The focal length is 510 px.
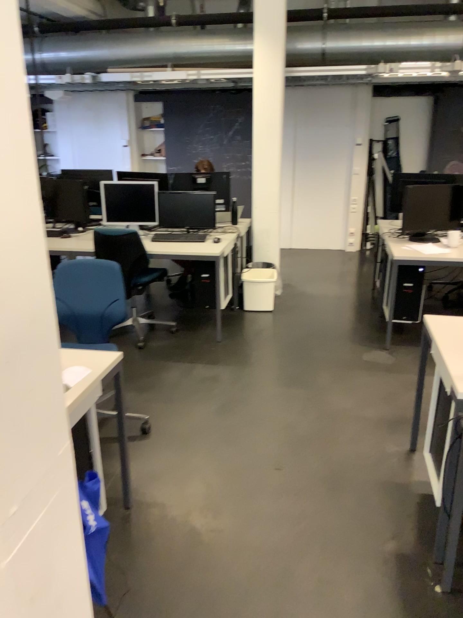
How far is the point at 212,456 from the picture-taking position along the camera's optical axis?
2.62 m

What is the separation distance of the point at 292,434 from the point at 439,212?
2.62 m

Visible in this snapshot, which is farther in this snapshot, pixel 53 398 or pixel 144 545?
pixel 144 545

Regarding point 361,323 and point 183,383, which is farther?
point 361,323

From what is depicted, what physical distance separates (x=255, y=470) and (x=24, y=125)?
1.98 meters

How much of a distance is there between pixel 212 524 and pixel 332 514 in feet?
1.70

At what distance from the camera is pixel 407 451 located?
2631mm

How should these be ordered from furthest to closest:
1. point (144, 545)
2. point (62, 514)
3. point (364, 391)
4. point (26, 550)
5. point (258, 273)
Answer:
1. point (258, 273)
2. point (364, 391)
3. point (144, 545)
4. point (62, 514)
5. point (26, 550)

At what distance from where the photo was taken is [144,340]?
4.01 metres

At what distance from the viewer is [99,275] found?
2826 mm

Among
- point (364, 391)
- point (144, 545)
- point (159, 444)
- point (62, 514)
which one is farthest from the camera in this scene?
point (364, 391)

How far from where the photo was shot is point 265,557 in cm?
197

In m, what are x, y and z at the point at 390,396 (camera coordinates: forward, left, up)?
(3.20, -1.00, -0.58)

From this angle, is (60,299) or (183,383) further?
(183,383)

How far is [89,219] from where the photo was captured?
14.8 feet

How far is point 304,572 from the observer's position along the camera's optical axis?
6.23ft

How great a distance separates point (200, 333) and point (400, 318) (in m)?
1.60

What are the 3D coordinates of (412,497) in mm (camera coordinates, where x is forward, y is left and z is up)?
(2309, -819, -878)

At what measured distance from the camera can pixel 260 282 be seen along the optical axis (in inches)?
187

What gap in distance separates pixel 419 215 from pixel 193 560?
3.34m

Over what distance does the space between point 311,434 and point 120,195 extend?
269 cm

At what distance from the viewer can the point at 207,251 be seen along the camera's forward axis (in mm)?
4039

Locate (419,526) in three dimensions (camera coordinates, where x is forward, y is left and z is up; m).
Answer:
(2.12, -0.78, -0.93)
